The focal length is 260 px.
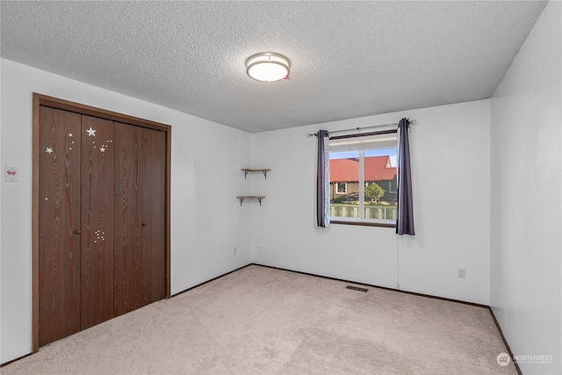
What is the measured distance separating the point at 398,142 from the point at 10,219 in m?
4.13

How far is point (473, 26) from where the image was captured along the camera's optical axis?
173cm

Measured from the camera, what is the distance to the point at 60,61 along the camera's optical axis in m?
2.17

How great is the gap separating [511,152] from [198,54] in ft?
8.87

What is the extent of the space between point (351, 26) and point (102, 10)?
1.53m

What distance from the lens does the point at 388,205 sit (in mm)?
3871

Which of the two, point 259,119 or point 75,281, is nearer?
point 75,281

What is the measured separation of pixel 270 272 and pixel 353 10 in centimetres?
389

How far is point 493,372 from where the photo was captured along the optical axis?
2.01 meters

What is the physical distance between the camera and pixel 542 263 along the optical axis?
1.60m

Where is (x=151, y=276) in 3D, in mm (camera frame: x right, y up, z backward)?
(-1613, -1105, -3287)

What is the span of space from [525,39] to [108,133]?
3.76 m

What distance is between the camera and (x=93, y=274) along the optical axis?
273cm

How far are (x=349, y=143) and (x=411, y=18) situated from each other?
2.54 metres

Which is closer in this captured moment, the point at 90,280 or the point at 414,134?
the point at 90,280

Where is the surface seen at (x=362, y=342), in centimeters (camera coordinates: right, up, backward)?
(75, -142, -243)

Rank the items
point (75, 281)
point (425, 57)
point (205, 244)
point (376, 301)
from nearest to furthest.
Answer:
1. point (425, 57)
2. point (75, 281)
3. point (376, 301)
4. point (205, 244)

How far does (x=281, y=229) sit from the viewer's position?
4.68m

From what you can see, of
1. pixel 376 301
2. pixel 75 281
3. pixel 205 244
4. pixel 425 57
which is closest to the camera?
pixel 425 57

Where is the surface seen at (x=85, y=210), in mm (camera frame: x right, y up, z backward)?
(-1978, -231, -2672)

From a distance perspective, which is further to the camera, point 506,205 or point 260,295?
point 260,295

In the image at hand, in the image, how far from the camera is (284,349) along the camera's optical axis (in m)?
2.32

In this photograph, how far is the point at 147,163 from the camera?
3254mm
